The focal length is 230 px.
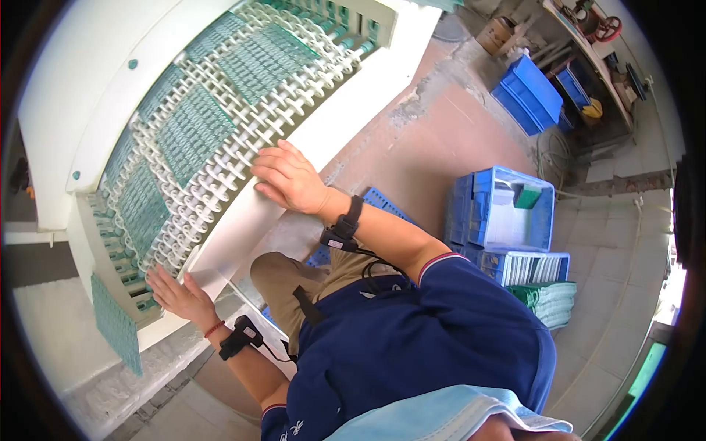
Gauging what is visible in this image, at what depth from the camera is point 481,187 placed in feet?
2.80

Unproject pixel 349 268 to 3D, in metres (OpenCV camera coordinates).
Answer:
(0.006, 0.124, 0.496)

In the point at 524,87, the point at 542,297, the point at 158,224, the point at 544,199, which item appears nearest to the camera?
the point at 158,224

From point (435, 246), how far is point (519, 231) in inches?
36.76

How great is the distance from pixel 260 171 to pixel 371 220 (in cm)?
19.4

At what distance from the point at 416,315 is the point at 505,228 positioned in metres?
0.90

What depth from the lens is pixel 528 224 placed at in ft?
3.11

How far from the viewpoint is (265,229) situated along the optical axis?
586mm

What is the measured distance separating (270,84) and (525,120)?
1.66m

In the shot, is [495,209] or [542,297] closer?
[542,297]

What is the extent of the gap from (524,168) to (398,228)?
61.30 inches

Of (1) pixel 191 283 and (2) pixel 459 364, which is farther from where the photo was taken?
(1) pixel 191 283

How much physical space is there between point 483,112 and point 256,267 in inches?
64.27

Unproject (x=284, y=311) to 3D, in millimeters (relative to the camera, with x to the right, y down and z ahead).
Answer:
(-166, 264, 546)

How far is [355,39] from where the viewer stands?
350mm

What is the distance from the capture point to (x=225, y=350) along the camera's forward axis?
1.072 feet

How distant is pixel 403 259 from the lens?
369mm

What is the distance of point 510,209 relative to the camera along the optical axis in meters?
0.90

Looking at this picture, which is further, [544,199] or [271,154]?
[544,199]

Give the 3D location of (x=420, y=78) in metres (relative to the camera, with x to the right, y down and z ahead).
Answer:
(0.494, -0.906, 1.262)

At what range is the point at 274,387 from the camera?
1.051 feet

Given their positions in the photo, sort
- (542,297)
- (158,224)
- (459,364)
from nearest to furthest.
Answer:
(459,364) < (158,224) < (542,297)

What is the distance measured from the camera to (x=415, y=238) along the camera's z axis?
35.7 cm
